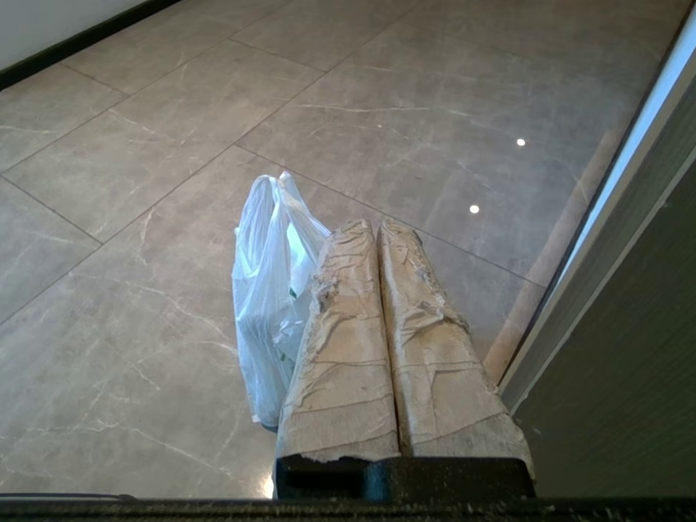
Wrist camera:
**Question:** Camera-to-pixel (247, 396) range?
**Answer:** Seen from the camera, pixel (247, 396) lies at a depth of 30.6 inches.

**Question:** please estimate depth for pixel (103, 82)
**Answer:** Pixel (103, 82) lies at roughly 55.3 inches from the camera.

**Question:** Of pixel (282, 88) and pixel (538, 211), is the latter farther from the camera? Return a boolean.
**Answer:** False

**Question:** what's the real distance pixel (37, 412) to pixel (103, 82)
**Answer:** distance from pixel (37, 412) to pixel (103, 82) is roughly 41.4 inches

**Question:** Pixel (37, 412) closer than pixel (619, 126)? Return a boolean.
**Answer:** True

